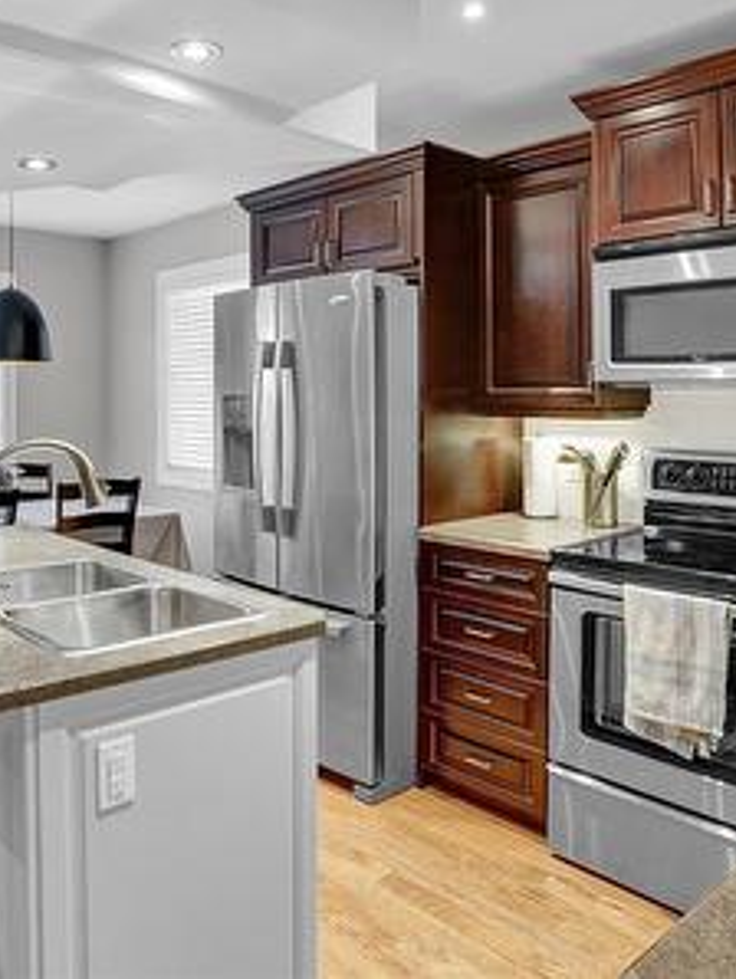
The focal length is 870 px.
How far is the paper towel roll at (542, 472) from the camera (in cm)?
345.3
